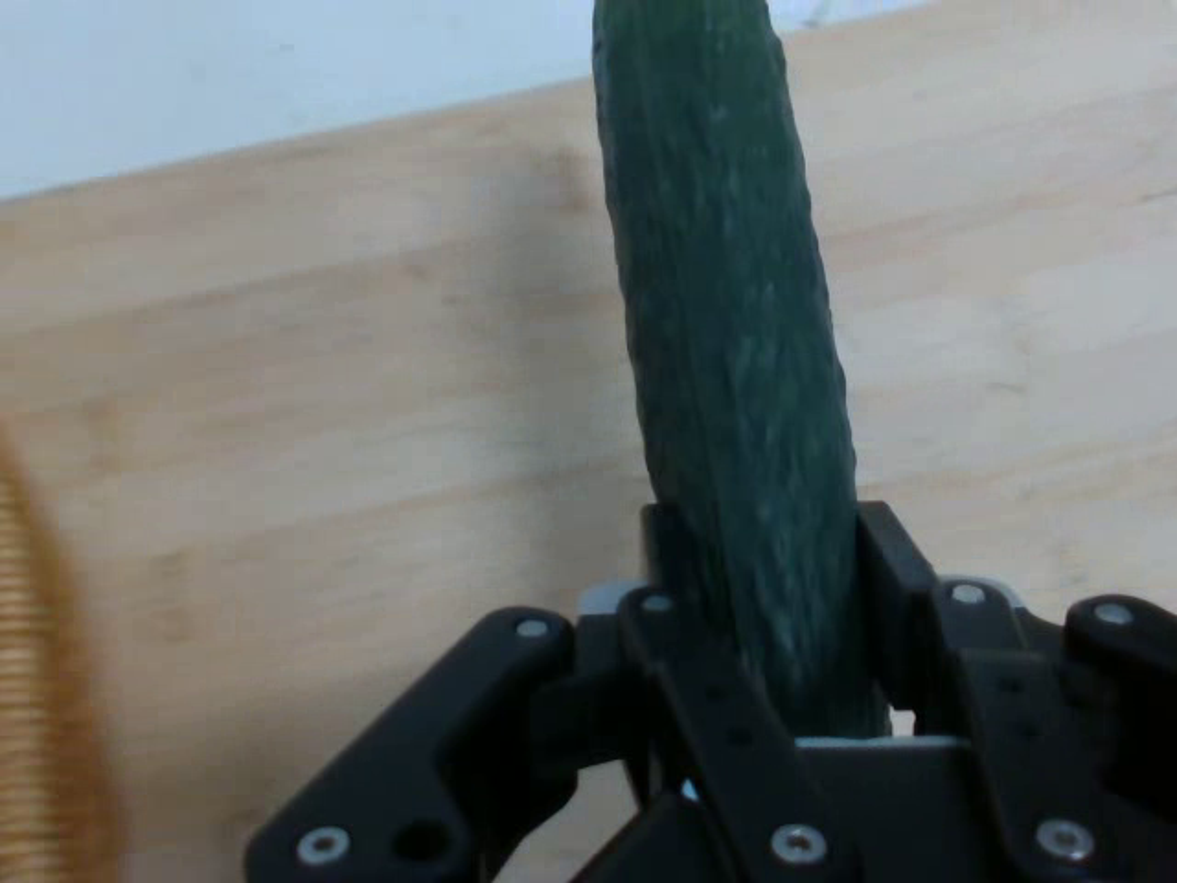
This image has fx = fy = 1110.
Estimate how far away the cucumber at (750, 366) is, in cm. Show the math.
Real size ≈ 3.3 cm
Endpoints: (635, 382), (838, 354)
Size in pixels = √((838 − 635)² + (382 − 354)²) = 205 px
Distance = focal length × real size ÷ size in pixels = 1110 × 3.3 ÷ 205 = 17.9 cm
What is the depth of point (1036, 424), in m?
0.288
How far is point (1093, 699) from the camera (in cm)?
13.9
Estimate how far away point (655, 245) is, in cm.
18.2
